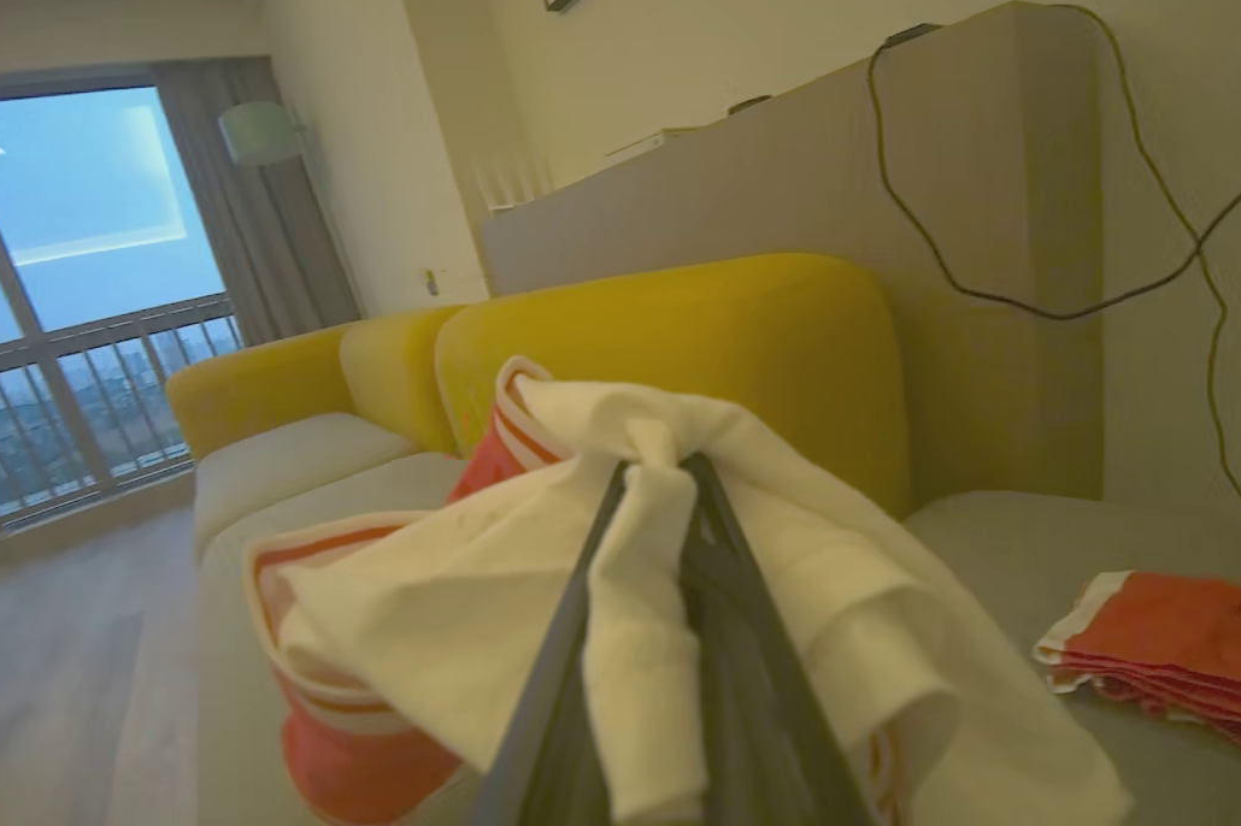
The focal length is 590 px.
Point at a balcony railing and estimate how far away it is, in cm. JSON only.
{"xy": [31, 420], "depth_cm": 275.3}
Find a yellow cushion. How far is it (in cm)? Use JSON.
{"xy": [754, 330], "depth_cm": 66.0}
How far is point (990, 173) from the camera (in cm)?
66.9
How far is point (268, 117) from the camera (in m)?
2.760
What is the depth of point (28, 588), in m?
2.206
